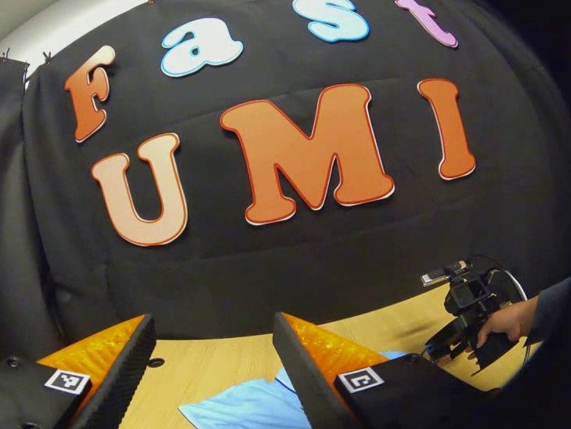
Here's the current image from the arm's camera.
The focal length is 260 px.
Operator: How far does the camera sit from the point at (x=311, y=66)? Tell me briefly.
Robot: In this image, the depth of the point at (x=311, y=66) is roughly 508 mm.
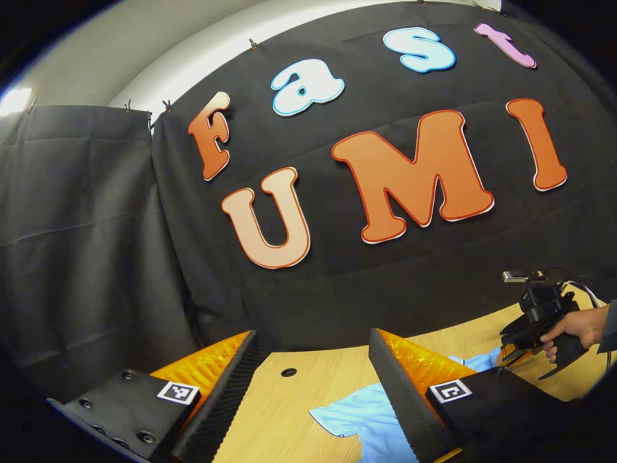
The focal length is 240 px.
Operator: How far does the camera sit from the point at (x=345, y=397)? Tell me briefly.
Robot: In this image, the depth of the point at (x=345, y=397) is roughly 433 mm.
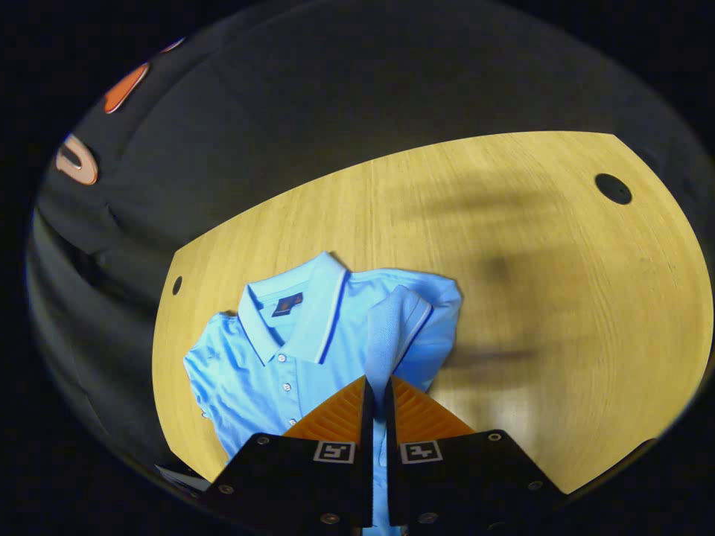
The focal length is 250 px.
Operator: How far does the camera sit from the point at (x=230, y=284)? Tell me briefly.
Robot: In this image, the depth of the point at (x=230, y=284) is roughly 350 mm.
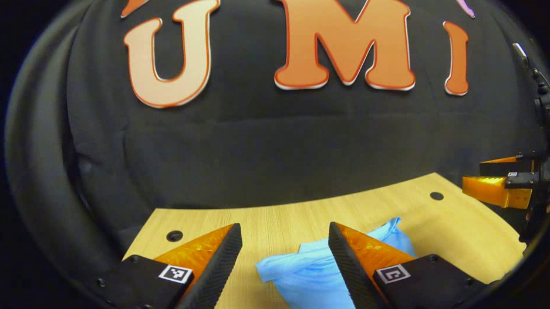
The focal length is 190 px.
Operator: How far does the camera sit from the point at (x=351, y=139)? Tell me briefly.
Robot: In this image, the depth of the point at (x=351, y=139) is roughly 446 mm.
